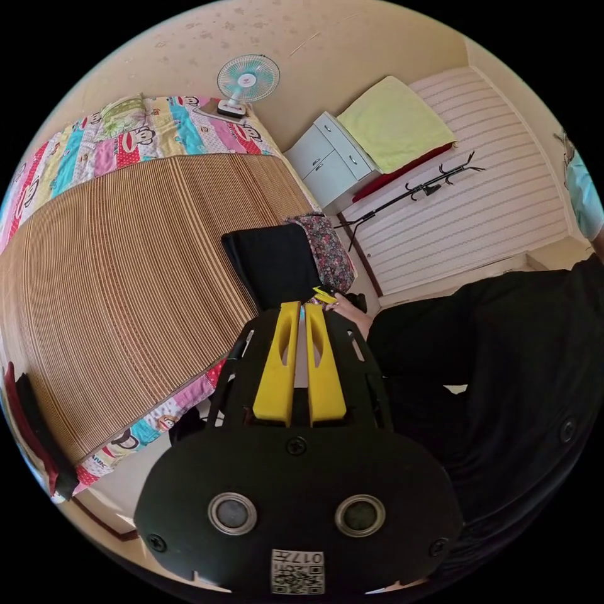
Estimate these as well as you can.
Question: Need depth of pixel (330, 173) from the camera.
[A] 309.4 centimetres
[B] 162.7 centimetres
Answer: B

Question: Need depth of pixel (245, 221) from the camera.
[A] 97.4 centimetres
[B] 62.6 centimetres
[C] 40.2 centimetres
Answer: B

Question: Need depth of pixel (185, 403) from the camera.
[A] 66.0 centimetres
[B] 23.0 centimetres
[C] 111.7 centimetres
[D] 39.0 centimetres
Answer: D

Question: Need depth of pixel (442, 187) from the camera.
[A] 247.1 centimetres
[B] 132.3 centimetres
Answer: B

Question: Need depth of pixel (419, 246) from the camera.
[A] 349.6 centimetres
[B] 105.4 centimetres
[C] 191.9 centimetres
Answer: C

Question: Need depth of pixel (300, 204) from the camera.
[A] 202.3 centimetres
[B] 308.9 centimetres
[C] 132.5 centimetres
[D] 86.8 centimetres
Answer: D

